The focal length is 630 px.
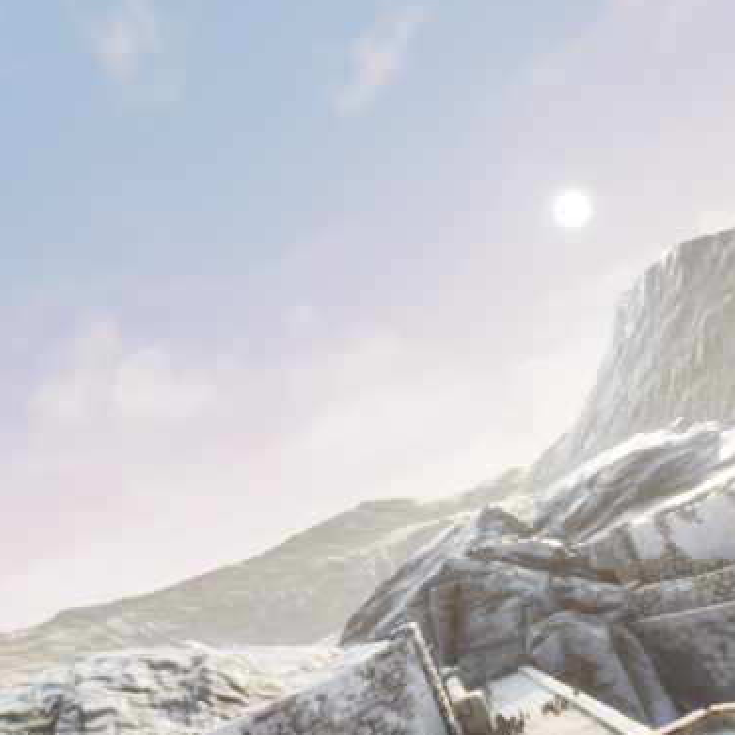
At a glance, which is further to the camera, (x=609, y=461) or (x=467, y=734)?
(x=609, y=461)

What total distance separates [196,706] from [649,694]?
14158 millimetres

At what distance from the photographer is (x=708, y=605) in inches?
738

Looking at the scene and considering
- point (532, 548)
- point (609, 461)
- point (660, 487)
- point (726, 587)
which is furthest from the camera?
point (609, 461)

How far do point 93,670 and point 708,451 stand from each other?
3020 centimetres

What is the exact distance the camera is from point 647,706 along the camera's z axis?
1899 centimetres

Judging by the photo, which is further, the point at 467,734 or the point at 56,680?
the point at 56,680

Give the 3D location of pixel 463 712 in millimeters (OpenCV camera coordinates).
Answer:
(2323, 8298, 14480)

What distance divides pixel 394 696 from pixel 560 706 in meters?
3.98

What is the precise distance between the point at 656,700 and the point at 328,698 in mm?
11821

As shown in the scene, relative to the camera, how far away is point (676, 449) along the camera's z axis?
33924 mm

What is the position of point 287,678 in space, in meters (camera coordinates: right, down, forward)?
(-2.90, 11.71, 23.09)

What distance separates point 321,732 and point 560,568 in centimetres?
1442

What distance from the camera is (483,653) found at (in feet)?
76.2

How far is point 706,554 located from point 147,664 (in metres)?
19.2

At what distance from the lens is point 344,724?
13.5 meters

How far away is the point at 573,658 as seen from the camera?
20547 millimetres

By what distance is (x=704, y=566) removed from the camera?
64.7ft

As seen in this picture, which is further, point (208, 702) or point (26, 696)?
point (26, 696)

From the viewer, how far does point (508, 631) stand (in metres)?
22.5

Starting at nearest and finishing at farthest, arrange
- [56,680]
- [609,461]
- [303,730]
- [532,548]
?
[303,730], [56,680], [532,548], [609,461]

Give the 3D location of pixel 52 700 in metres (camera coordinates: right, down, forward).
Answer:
(-9.72, 10.48, 19.75)

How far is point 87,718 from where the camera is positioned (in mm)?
17930
